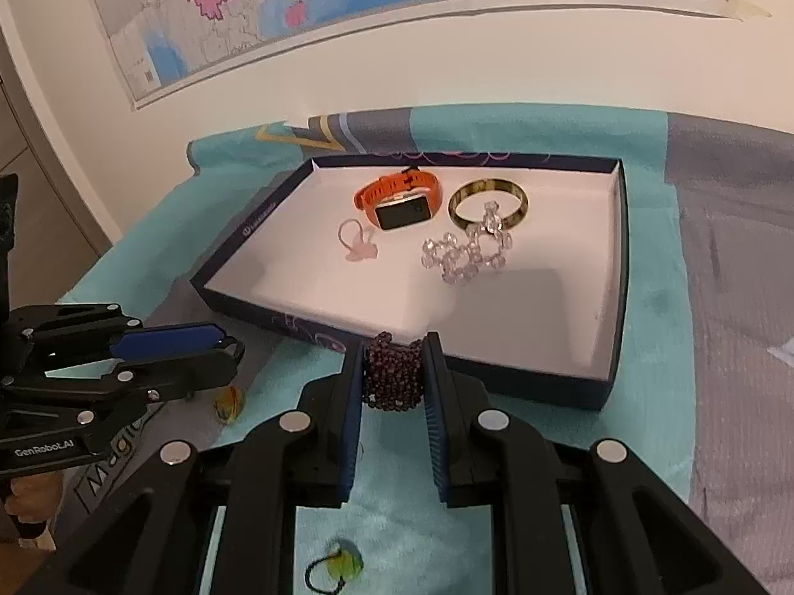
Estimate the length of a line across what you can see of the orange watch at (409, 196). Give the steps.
True size ≈ 6.4 cm
Edges: (363, 211), (440, 187)
Size in pixels = √((440 − 363)² + (211 − 187)²) = 81 px
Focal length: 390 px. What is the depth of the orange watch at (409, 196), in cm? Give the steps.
Depth = focal length × true size / size in pixels = 390 × 6.4 / 81 = 30.8 cm
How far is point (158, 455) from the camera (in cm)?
6.3
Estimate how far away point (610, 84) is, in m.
0.282
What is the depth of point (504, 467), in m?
0.065
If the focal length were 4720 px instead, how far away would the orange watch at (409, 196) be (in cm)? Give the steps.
Depth = focal length × true size / size in pixels = 4720 × 6.4 / 81 = 372.9 cm
